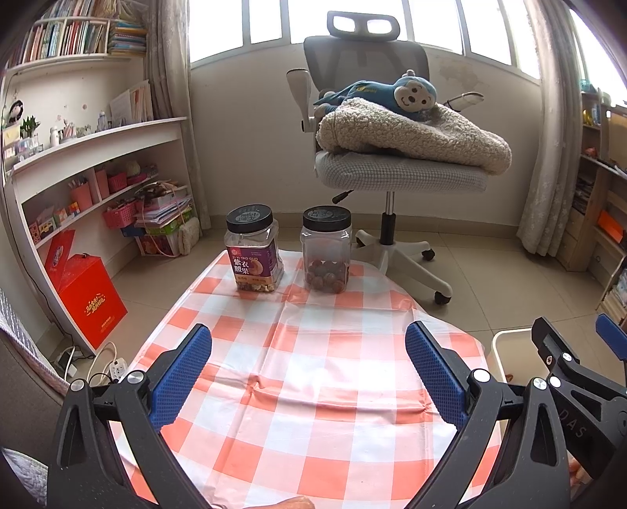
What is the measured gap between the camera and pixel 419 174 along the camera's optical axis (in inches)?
18.17

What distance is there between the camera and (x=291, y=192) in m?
1.32

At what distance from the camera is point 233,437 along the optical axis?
0.25m

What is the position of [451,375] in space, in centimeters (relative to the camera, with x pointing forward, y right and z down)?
(6.9, 5.2, 4.2)

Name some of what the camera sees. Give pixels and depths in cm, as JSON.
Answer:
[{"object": "checked tablecloth", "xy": [309, 353], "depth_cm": 37.3}, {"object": "office chair", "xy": [396, 172], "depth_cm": 46.2}, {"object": "purple label", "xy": [254, 255], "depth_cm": 45.8}]

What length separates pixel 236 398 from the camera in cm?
30.2

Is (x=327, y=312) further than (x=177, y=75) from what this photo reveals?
No

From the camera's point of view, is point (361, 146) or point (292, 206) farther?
point (292, 206)

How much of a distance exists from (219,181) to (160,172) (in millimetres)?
398

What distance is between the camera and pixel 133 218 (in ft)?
3.49

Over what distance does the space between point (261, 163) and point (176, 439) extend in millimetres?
1286

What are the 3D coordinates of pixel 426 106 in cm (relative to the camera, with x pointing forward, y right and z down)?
(46.2, 29.6, -38.3)

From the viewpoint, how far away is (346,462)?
0.703ft

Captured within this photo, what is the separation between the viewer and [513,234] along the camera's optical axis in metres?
1.15

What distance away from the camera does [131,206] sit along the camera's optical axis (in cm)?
103.9

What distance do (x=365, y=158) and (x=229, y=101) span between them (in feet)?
3.39

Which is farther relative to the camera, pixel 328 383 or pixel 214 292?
pixel 214 292

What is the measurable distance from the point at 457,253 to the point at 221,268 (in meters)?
1.09
